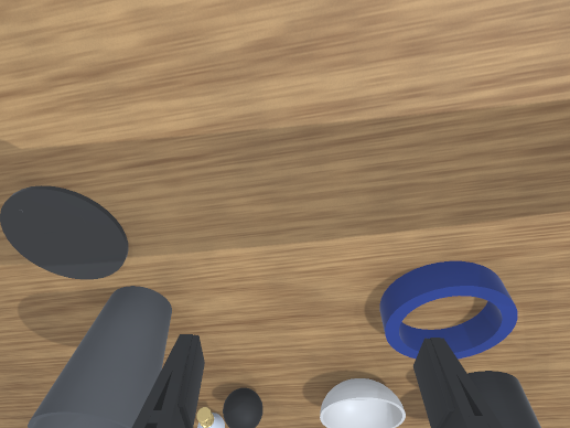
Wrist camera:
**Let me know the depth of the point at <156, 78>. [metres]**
The camera is 0.202 metres from the point at <156, 78>.

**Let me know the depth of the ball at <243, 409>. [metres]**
The camera is 0.378 metres from the ball at <243, 409>.

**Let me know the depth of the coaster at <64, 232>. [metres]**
The camera is 0.267 metres from the coaster at <64, 232>.

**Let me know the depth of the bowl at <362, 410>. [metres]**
The camera is 0.413 metres from the bowl at <362, 410>.

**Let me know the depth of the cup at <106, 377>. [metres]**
The camera is 0.239 metres from the cup at <106, 377>.

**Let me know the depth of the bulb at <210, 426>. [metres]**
The camera is 0.423 metres from the bulb at <210, 426>.

